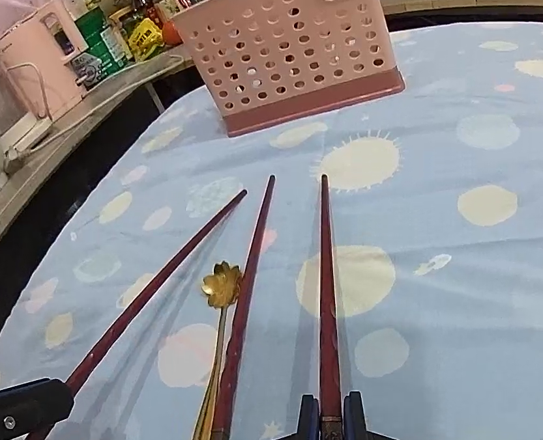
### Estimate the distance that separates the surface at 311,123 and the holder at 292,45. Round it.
~8 centimetres

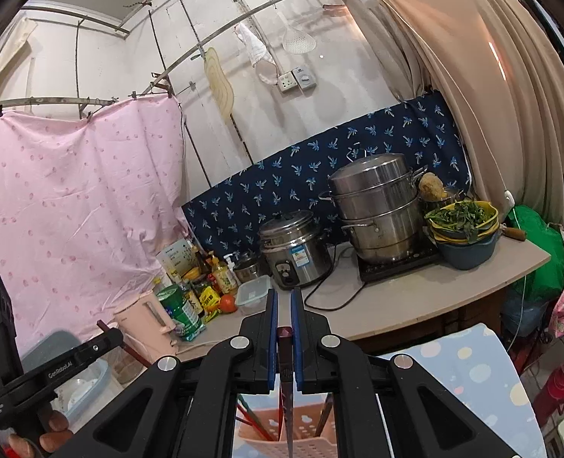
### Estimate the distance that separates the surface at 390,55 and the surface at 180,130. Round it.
~118 centimetres

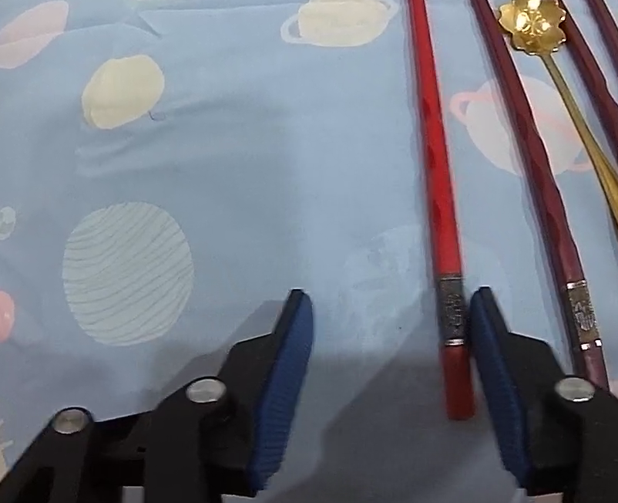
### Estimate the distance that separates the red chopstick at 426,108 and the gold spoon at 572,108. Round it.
~5 centimetres

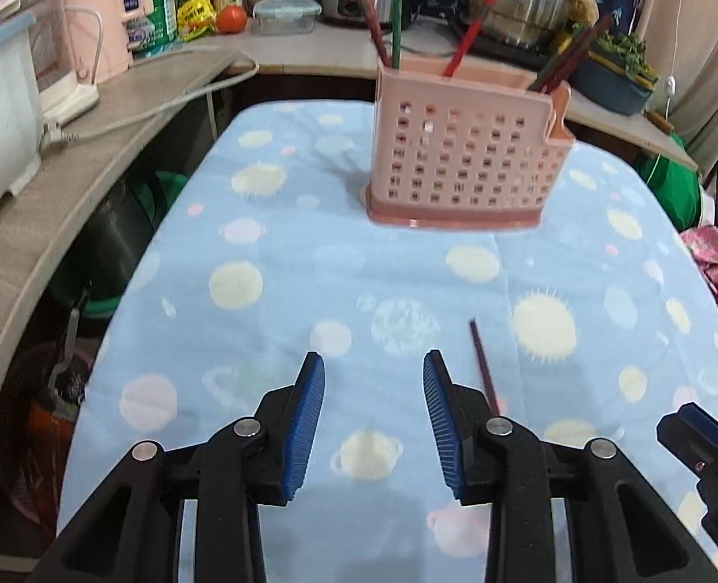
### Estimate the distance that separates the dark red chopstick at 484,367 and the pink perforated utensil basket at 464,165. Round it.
~16 centimetres

